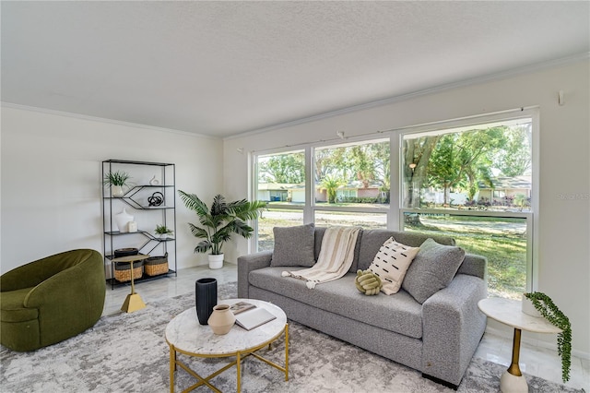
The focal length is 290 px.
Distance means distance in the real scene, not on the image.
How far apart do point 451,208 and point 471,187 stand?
0.28m

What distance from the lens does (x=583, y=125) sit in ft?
7.48

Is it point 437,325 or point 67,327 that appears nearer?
point 437,325

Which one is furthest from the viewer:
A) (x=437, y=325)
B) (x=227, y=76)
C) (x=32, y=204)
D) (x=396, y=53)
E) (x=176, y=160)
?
(x=176, y=160)

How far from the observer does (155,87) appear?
293cm

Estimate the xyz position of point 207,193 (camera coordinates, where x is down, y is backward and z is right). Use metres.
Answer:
(-0.06, -5.42, -1.64)

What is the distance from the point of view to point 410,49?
2.18m

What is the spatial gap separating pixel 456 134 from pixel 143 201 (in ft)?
14.7

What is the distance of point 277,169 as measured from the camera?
4.84 m

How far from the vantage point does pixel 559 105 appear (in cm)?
238

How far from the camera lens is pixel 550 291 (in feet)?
7.92

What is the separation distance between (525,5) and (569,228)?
68.8 inches

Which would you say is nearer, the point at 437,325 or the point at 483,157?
the point at 437,325

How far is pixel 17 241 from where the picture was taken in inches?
139

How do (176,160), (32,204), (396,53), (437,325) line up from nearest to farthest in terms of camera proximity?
1. (437,325)
2. (396,53)
3. (32,204)
4. (176,160)

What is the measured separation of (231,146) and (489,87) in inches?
162

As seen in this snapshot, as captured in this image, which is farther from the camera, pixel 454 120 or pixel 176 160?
pixel 176 160

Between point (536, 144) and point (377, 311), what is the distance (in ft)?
6.66

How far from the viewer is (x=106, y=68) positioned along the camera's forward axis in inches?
98.5

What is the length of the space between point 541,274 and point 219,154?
498 centimetres

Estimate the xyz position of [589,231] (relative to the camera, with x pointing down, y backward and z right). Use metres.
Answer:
(0.27, -2.25, 2.30)

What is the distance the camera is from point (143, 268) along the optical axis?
172 inches

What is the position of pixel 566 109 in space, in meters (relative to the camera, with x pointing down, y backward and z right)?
(-0.71, -2.35, 2.21)
